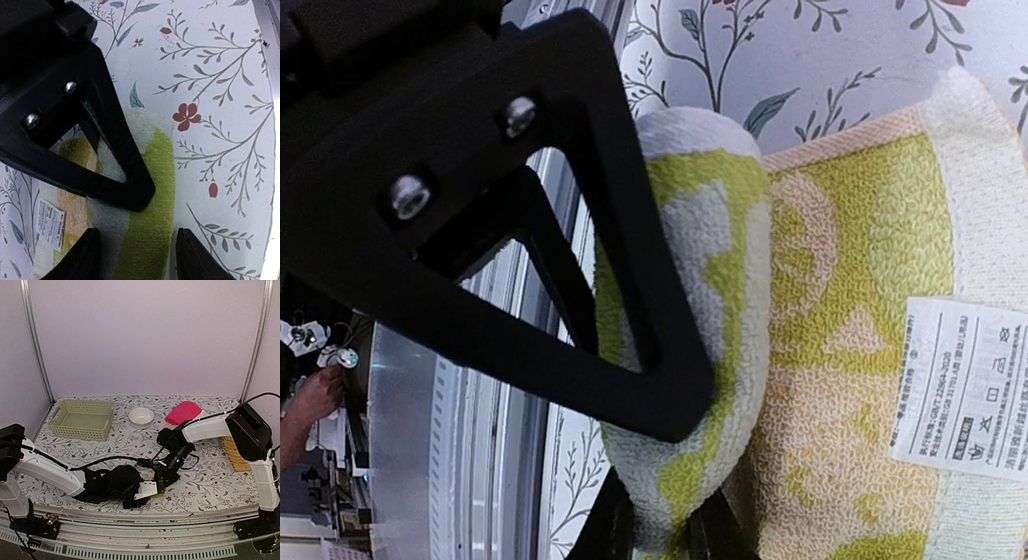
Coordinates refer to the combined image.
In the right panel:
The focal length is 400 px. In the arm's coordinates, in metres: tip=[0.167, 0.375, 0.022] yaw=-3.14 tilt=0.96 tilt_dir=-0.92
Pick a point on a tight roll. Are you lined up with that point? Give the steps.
Tight roll: at (718, 269)
Where the gripper would land if lowered vertically: (661, 480)
Error right in the image ≈ 0.030 m
Error up in the image ≈ 0.047 m
Image right, in the arm's axes = (cos(yaw), sin(yaw)) = (cos(-3.14), sin(-3.14)) = (-1.000, -0.002)
Image up, in the arm's axes = (-sin(yaw), cos(yaw)) = (0.002, -1.000)
Move = error right × image right + error up × image up = 0.030 × (-1.000, -0.002) + 0.047 × (0.002, -1.000) = (-0.030, -0.047) m
Target = tip + move = (0.167, 0.375) + (-0.030, -0.047) = (0.137, 0.328) m
Length of the move = √((-0.030)² + (-0.047)²) = 0.056 m
Lined up (within 0.02 m)? 0.056 ≥ 0.02, so no
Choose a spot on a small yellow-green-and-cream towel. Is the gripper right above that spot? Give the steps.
Small yellow-green-and-cream towel: at (853, 269)
Where the gripper would land if lowered vertically: (661, 480)
Error right in the image ≈ 0.048 m
Error up in the image ≈ 0.051 m
Image right, in the arm's axes = (cos(yaw), sin(yaw)) = (cos(-3.14), sin(-3.14)) = (-1.000, -0.002)
Image up, in the arm's axes = (-sin(yaw), cos(yaw)) = (0.002, -1.000)
Move = error right × image right + error up × image up = 0.048 × (-1.000, -0.002) + 0.051 × (0.002, -1.000) = (-0.048, -0.051) m
Target = tip + move = (0.167, 0.375) + (-0.048, -0.051) = (0.119, 0.324) m
Length of the move = √((-0.048)² + (-0.051)²) = 0.070 m
Lined up (within 0.02 m)? 0.070 ≥ 0.02, so no
